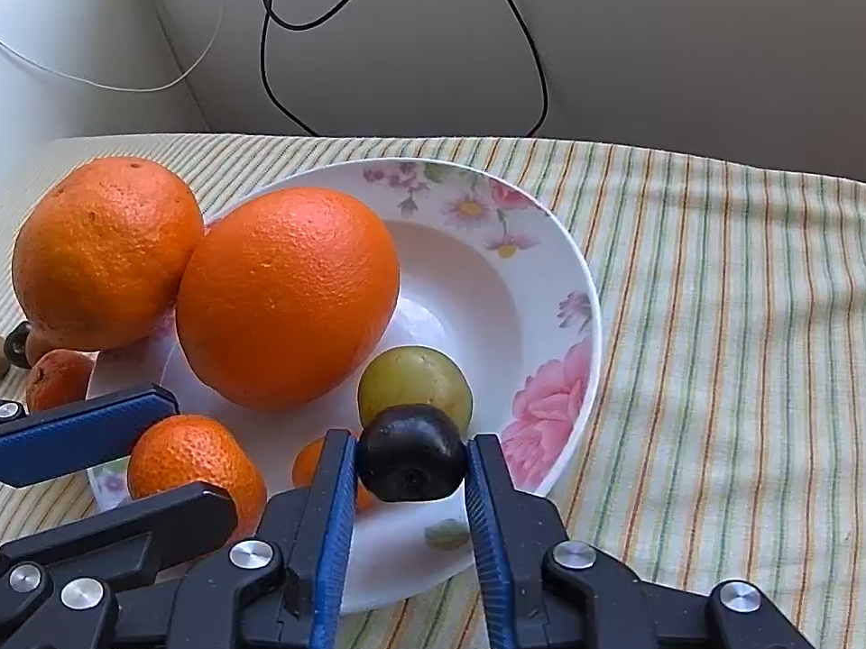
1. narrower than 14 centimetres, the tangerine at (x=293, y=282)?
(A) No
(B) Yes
B
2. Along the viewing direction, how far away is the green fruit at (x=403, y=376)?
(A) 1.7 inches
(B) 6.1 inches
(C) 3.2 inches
B
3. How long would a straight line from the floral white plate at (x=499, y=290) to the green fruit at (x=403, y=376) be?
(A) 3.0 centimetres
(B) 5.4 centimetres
B
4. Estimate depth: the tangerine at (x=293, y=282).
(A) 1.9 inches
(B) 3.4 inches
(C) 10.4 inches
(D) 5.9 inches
D
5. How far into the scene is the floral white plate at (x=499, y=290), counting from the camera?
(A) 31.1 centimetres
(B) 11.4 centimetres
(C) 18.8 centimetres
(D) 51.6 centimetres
C
